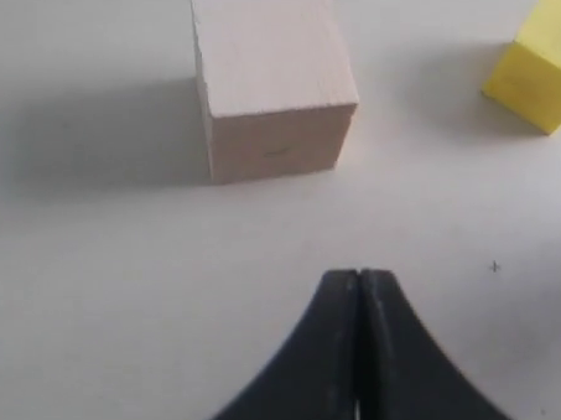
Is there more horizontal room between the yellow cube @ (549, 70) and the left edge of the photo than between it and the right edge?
yes
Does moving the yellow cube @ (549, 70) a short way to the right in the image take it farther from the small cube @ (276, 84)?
yes
